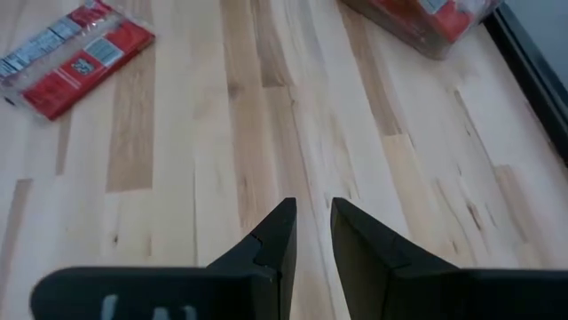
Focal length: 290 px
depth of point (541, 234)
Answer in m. about 0.313 m
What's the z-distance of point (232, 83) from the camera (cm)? about 35.7 cm
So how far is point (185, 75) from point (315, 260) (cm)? about 26.5 cm
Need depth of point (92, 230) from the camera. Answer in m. about 0.275 m
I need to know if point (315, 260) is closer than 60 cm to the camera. yes
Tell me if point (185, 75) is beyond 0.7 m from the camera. no
